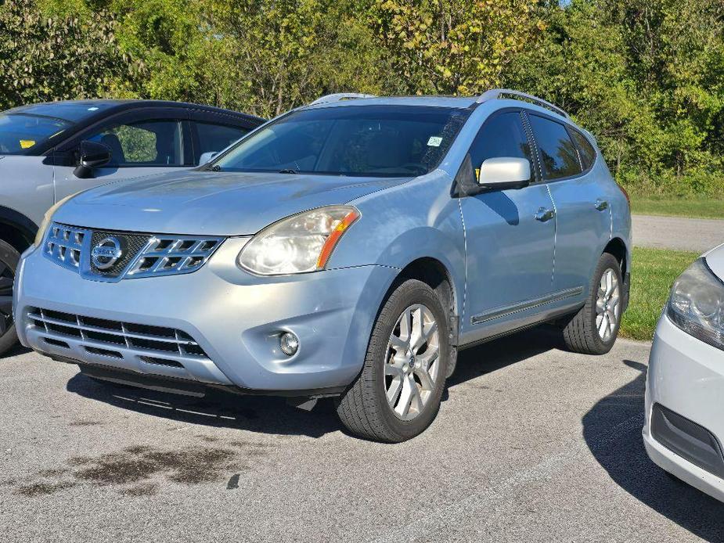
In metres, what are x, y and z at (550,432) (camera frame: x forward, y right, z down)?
(5.01, 0.97, 0.82)

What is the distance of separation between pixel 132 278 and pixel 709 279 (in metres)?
2.41

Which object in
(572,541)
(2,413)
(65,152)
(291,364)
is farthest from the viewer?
(65,152)

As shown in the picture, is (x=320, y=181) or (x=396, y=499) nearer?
(x=396, y=499)

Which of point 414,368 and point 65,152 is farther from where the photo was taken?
point 65,152

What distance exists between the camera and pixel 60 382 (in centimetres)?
578

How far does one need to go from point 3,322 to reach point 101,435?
6.33 feet

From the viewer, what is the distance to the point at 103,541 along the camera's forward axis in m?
3.44

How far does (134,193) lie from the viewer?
4.86m

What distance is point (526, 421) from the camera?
521cm

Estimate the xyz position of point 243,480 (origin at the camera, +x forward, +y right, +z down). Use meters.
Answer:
(4.14, -0.50, 0.89)

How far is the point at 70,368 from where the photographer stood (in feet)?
20.1

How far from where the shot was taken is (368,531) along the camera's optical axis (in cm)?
361

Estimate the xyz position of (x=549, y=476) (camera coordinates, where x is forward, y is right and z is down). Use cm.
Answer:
(431, 83, 90)

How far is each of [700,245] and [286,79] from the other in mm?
16687

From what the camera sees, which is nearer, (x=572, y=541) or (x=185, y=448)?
(x=572, y=541)

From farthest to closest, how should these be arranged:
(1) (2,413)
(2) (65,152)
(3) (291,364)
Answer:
(2) (65,152) → (1) (2,413) → (3) (291,364)

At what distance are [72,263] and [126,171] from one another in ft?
8.43

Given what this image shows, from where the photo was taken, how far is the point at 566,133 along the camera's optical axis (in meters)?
6.98

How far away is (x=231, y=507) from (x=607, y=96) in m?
30.1

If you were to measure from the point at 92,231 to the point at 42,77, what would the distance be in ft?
39.4

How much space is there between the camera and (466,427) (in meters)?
5.05

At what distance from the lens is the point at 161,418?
5.06 m
